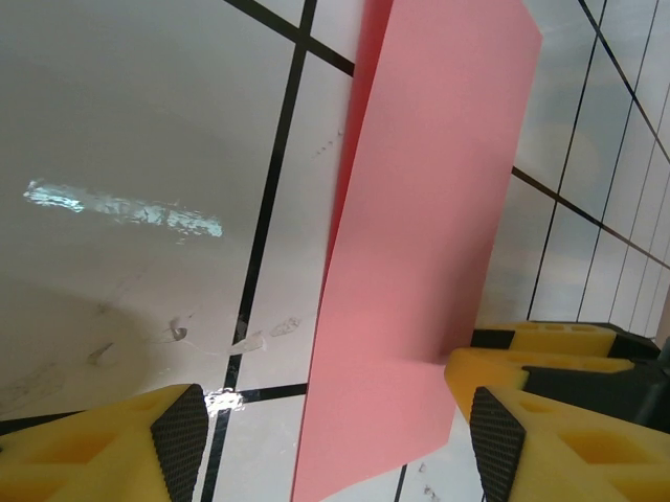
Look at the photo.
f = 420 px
Sharing only one half of the picture, left or right, which half would mostly leave out the pink paper at 450,91?
[A] left
[B] right
A
Scanning the image from right to left, would you reach the faint white scuff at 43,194 before or after the gripper?
[A] before
[B] after
B
